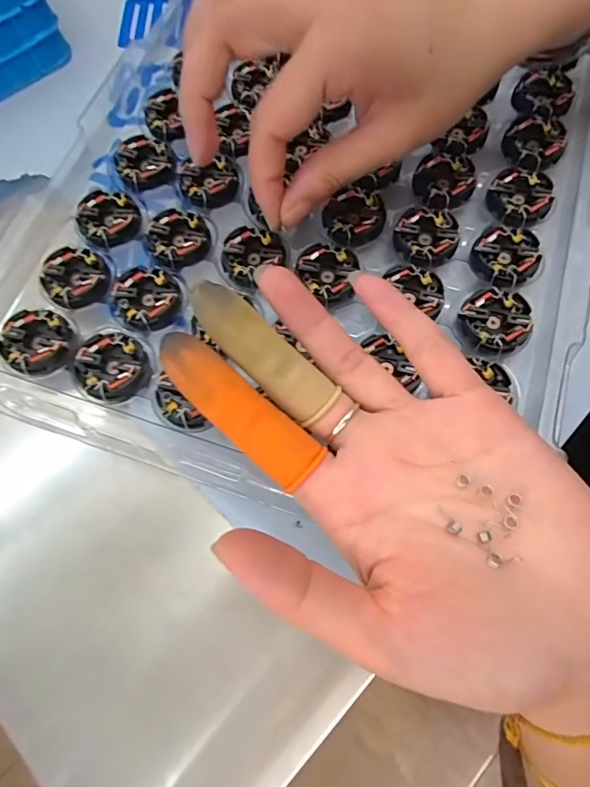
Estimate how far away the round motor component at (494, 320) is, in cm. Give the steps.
Opposite edges: (456, 321), (532, 322)
True size ≈ 3.5 cm
Size in pixels = √((532 - 456)² + (322 - 321)²) = 76 px
Focal length ≈ 460 px
Distance = focal length · true size / size in pixels = 460 · 3.5 / 76 = 21.2 cm
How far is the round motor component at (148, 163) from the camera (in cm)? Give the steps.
Opposite edges: (113, 162), (176, 162)
True size ≈ 3.4 cm
Size in pixels = 176 - 113 = 63 px
Distance = focal length · true size / size in pixels = 460 · 3.4 / 63 = 24.8 cm
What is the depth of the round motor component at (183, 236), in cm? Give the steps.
Opposite edges: (145, 239), (212, 239)
True size ≈ 3.4 cm
Size in pixels = 212 - 145 = 67 px
Distance = focal length · true size / size in pixels = 460 · 3.4 / 67 = 23.3 cm
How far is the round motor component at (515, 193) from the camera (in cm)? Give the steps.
Opposite edges: (485, 197), (554, 197)
True size ≈ 3.6 cm
Size in pixels = 554 - 485 = 69 px
Distance = focal length · true size / size in pixels = 460 · 3.6 / 69 = 24.0 cm
